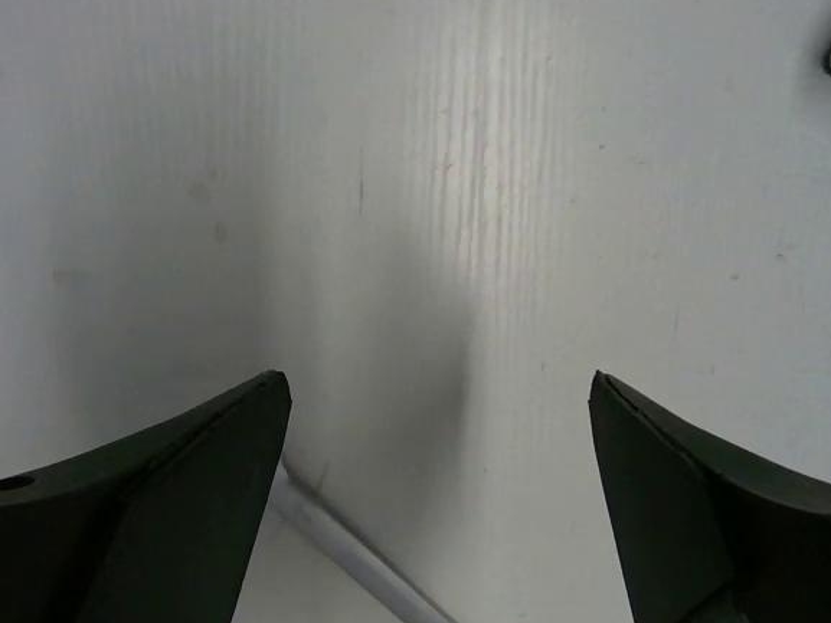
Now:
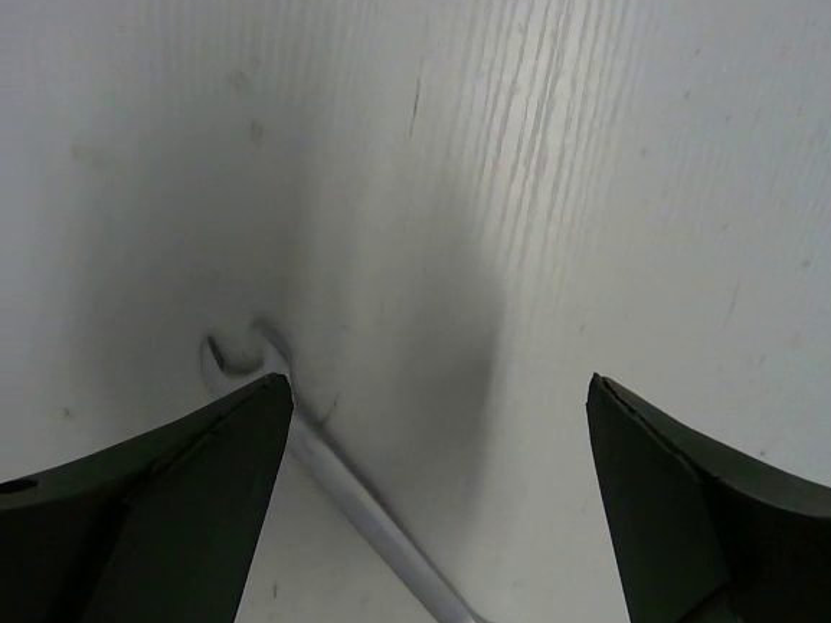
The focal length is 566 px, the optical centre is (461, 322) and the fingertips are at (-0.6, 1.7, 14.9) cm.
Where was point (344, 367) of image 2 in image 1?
[329, 434]
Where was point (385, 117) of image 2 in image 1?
[335, 205]
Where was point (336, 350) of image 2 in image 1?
[319, 419]
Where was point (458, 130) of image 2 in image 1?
[403, 206]
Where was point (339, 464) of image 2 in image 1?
[336, 525]
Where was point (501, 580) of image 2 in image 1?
[507, 613]
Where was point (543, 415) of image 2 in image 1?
[522, 450]
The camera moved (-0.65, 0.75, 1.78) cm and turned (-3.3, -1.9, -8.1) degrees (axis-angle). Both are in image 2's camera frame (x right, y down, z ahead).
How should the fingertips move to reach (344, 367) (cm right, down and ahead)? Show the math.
Match in image 1: (329, 434)
Lens distortion: small
With the camera's turn undone = (329, 434) rotated by (3.3, 1.9, 8.1) degrees = (338, 382)
Shift in y = 382 - 367 = 15 px
Pixels from centre = 382 - 322 = 60 px
Depth = (focal length * move down - pixels from centre * move ahead) / shift = (566 * 0.75 - 60 * 1.78) / 15 = (424.5 - 106.8) / 15 = 317.7 / 15 = 21.2 cm
Right of the camera = (x - centre x) * depth / focal length = (344 - 461) * 21.2 / 566 = -4.4 cm
Down from the camera = (y - centre y) * depth / focal length = (367 - 322) * 21.2 / 566 = 1.7 cm
Offset = (right, down, depth) - fingertips = (-4.4, 1.7, 21.2) - (-0.6, 1.7, 14.9) = (-3.8, 0.0, 6.3) cm
Between the fingers? no
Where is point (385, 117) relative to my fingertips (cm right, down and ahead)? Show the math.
Match in image 1: (335, 205)
Lens distortion: small
With the camera's turn undone = (335, 205) rotated by (3.3, 1.9, 8.1) degrees = (373, 156)
Shift in y = 156 - 117 = 39 px
Pixels from centre = 156 - 322 = -166 px
Depth = (focal length * move down - pixels from centre * move ahead) / shift = (566 * 0.75 - (-166) * 1.78) / 39 = (424.5 - (-295.48)) / 39 = 719.98 / 39 = 18.5 cm
Right of the camera = (x - centre x) * depth / focal length = (385 - 461) * 18.5 / 566 = -2.5 cm
Down from the camera = (y - centre y) * depth / focal length = (117 - 322) * 18.5 / 566 = -6.7 cm
Offset = (right, down, depth) - fingertips = (-2.5, -6.7, 18.5) - (-0.6, 1.7, 14.9) = (-1.9, -8.4, 3.6) cm
Between the fingers? no
